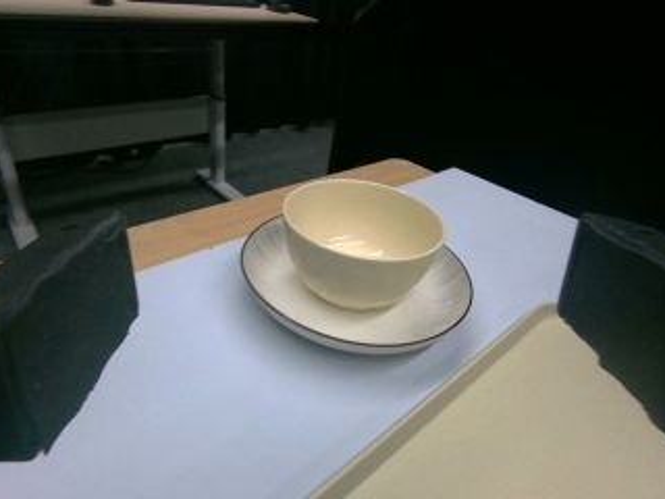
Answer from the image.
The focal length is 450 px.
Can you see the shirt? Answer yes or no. no
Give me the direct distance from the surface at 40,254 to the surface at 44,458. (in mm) 222mm
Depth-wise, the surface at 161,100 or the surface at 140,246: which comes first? the surface at 140,246
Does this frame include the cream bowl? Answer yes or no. yes
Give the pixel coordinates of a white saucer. 294,298
